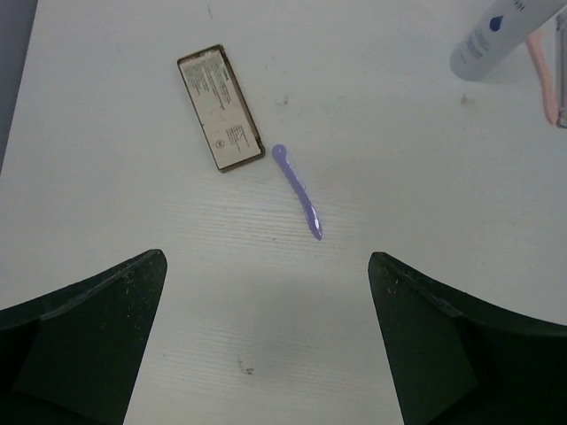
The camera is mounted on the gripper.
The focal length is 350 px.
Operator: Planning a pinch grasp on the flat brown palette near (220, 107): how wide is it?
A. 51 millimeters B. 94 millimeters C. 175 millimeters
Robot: A
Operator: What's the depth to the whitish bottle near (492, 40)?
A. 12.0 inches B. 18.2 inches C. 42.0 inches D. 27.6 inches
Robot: A
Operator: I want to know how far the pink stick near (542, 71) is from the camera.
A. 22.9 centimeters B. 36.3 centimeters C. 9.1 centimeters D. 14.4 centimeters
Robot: B
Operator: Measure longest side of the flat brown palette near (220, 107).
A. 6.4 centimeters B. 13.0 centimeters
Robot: B
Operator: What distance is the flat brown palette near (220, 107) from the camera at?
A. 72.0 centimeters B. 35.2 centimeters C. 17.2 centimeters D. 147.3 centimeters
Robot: B
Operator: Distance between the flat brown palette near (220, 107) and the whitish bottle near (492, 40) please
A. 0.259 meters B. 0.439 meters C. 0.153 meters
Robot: A
